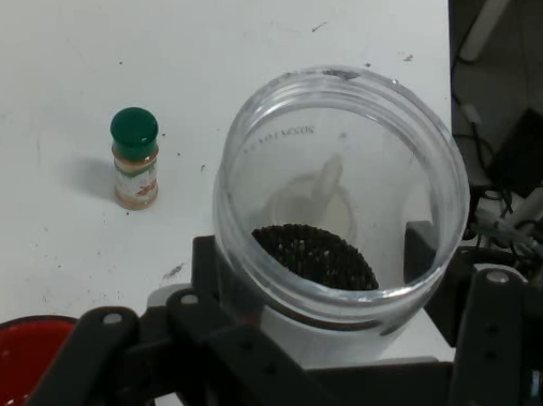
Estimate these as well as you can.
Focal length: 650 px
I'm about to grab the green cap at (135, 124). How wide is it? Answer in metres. The green cap at (135, 124) measures 0.033 metres across.
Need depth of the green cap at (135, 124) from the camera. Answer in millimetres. From the viewpoint of this photo, the green cap at (135, 124) is 492 millimetres away.
